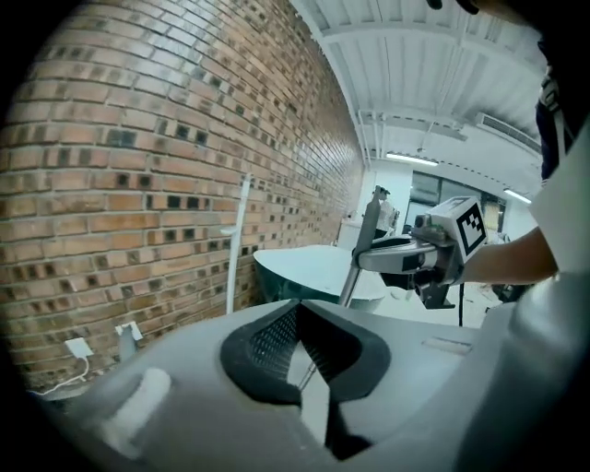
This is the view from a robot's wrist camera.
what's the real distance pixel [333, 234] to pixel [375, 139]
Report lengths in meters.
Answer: The distance of pixel [333, 234] from pixel [375, 139] is about 2.24 metres.
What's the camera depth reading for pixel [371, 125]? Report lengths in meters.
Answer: Along the camera's viewing axis, pixel [371, 125] is 2.01 metres out.
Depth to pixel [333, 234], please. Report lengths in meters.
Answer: Pixel [333, 234] lies at roughly 2.17 metres from the camera.
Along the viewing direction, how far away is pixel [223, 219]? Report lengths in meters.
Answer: Seen from the camera, pixel [223, 219] lies at a depth of 0.57 metres.
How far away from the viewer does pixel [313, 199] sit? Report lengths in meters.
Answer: From the lens, pixel [313, 199] is about 1.28 metres away.
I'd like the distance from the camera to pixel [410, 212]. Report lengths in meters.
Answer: The range from the camera to pixel [410, 212] is 3.30 metres.
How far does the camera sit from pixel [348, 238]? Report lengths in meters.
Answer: Pixel [348, 238] is at a depth of 2.37 metres.
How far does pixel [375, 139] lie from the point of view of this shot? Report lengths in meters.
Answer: The depth of pixel [375, 139] is 2.34 metres.
